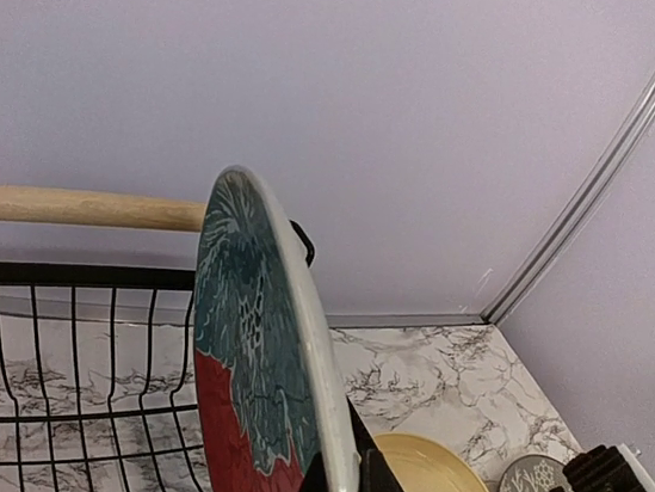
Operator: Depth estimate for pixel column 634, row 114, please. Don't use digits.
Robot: fifty centimetres
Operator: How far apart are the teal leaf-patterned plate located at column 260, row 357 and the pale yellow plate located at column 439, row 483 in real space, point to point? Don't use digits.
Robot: thirty-two centimetres
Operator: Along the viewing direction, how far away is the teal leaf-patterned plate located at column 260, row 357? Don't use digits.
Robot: fifteen centimetres
